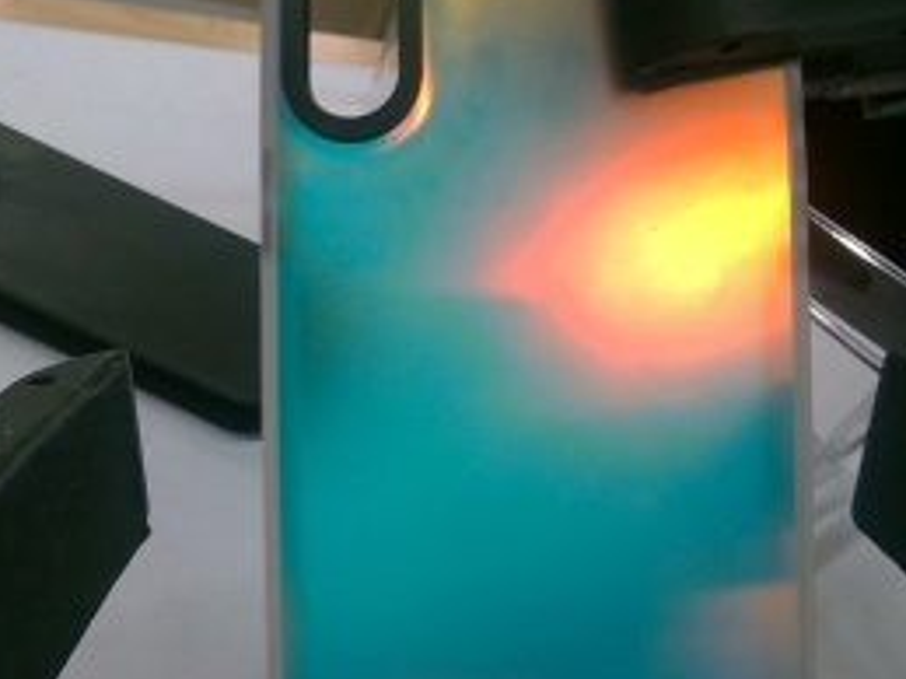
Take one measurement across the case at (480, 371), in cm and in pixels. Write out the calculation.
Actual size ≈ 7.1 cm
Endpoints: (264, 371), (806, 371)
Apparent size = 806 − 264 = 542 px
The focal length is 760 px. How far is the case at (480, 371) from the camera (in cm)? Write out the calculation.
Depth = focal length × actual size ÷ apparent size = 760 × 7.1 ÷ 542 = 10.0 cm
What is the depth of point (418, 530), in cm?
9.7
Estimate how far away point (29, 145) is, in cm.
24.8
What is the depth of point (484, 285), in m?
0.099
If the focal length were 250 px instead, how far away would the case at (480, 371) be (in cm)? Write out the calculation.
Depth = focal length × actual size ÷ apparent size = 250 × 7.1 ÷ 542 = 3.3 cm
